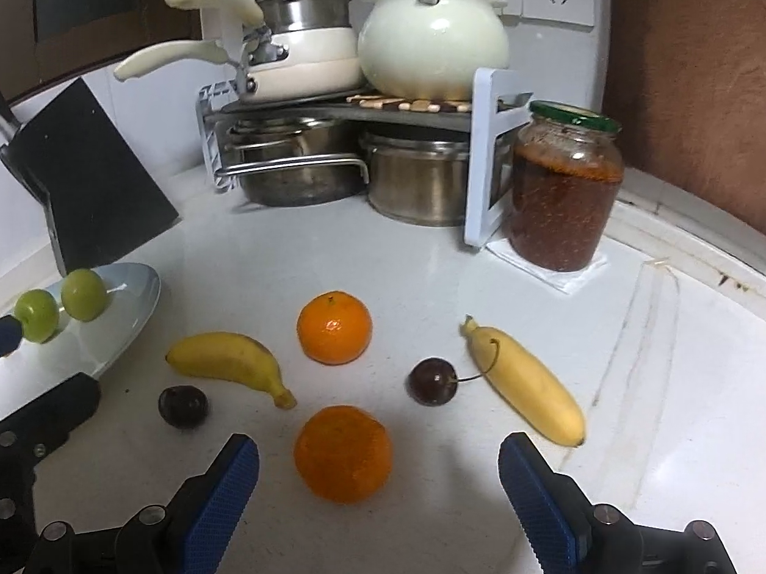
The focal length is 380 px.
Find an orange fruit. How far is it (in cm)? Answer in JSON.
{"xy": [343, 451], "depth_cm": 15.7}
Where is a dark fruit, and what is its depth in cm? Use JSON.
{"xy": [184, 407], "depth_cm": 19.3}
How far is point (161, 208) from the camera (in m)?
0.40
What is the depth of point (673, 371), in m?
0.22
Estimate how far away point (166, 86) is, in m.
0.39
